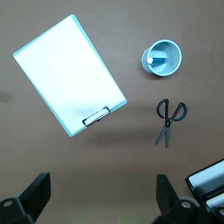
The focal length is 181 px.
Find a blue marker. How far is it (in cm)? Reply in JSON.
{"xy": [156, 60], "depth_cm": 49.6}
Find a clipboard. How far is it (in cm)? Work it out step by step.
Location: (69, 74)
Edge pixels: (42, 34), (96, 120)
Span in pixels = √((96 − 42)² + (120 − 34)²) = 102 px
Physical span ≈ 30.7 cm
Depth = focal length × physical span / span in pixels = 181 × 30.7 / 102 = 54.5 cm
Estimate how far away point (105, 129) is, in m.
0.597
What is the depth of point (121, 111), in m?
0.586
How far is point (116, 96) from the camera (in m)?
0.574
